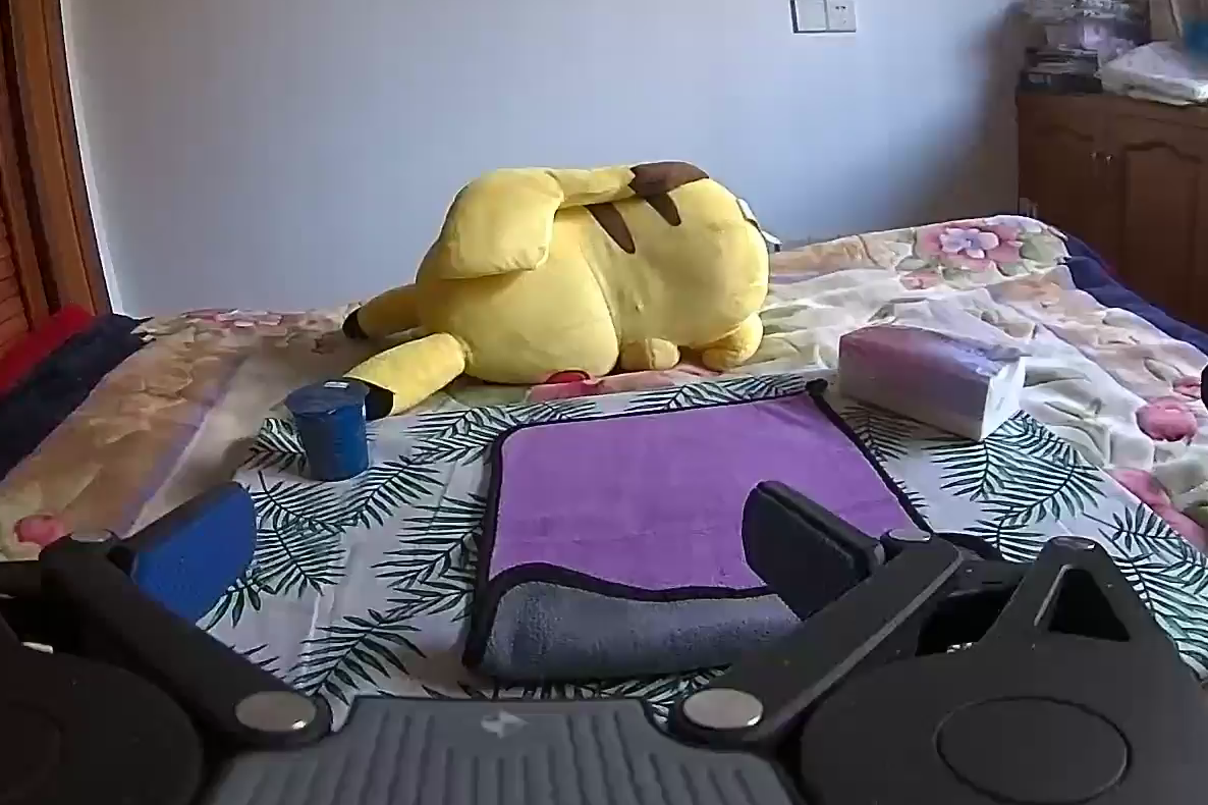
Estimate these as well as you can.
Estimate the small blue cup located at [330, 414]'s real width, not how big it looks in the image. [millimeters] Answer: 53 millimeters
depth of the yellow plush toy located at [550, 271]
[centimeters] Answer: 76.3 centimeters
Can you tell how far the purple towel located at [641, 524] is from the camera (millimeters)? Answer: 478 millimeters
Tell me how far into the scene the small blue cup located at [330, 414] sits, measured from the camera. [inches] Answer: 22.4 inches
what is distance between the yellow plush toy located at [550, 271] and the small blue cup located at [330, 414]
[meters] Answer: 0.290 meters
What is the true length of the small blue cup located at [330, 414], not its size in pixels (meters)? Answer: 0.078 meters
